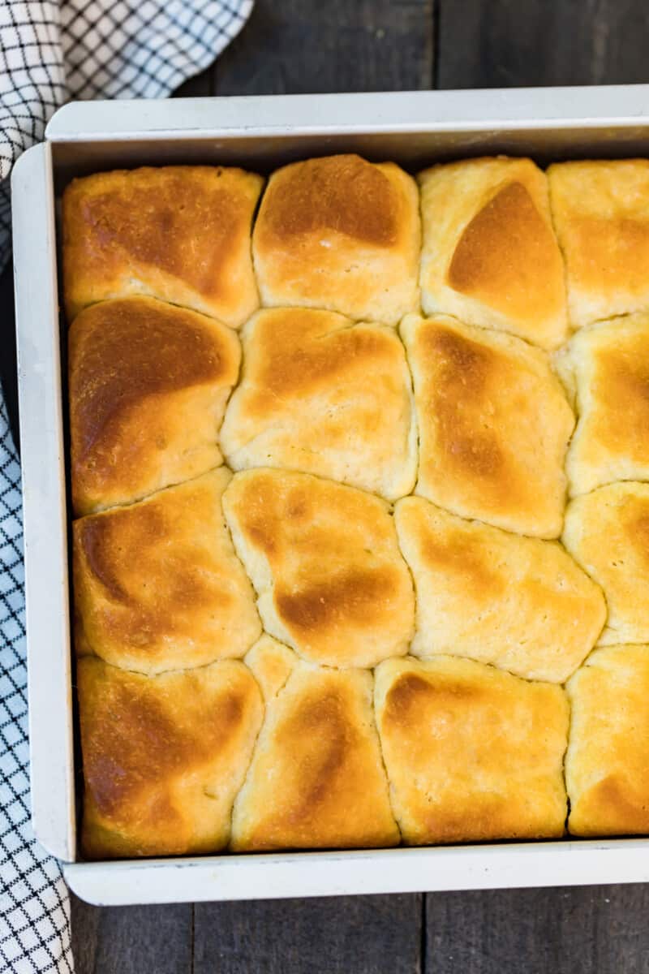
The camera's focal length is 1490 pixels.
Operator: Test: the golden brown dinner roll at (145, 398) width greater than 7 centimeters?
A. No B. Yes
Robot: A
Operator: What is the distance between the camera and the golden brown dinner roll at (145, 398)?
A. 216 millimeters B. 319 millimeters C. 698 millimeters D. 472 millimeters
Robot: D
